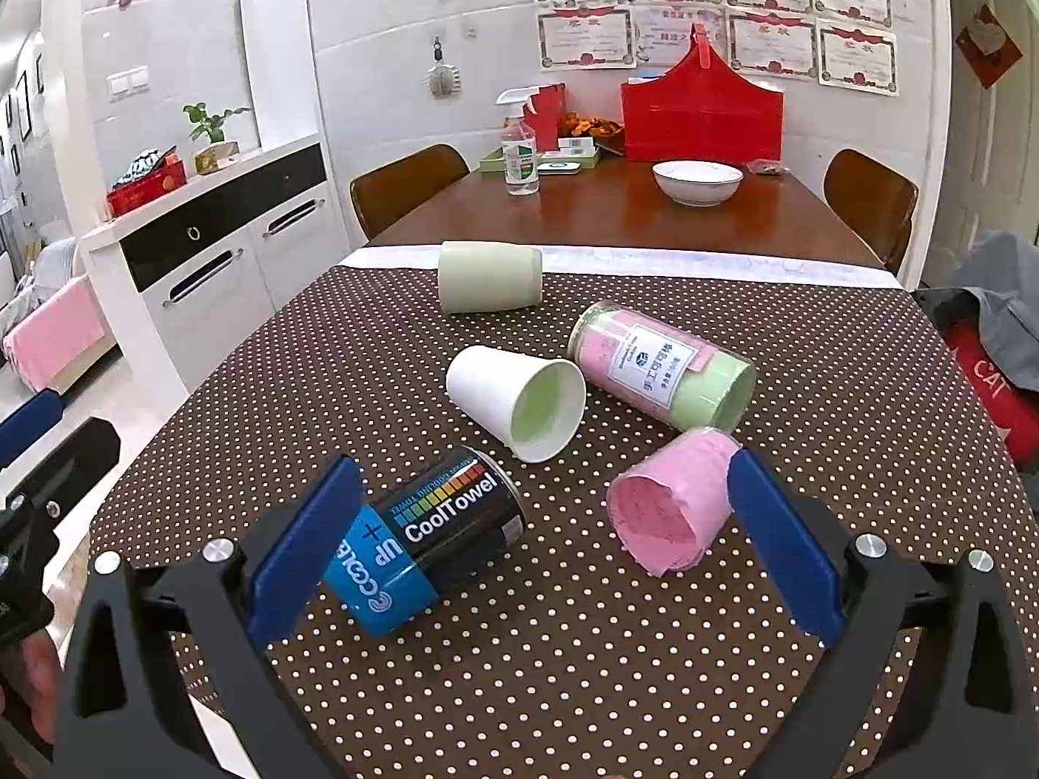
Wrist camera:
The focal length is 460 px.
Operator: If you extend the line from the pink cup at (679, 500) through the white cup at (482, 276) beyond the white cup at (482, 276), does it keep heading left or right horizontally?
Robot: left
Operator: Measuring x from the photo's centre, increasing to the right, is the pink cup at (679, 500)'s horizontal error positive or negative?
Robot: positive
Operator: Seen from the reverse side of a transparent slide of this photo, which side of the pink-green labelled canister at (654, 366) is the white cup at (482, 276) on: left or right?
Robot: right
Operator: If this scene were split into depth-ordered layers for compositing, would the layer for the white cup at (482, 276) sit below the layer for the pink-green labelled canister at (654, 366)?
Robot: yes
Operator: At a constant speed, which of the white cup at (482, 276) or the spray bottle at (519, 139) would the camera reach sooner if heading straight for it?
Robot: the white cup
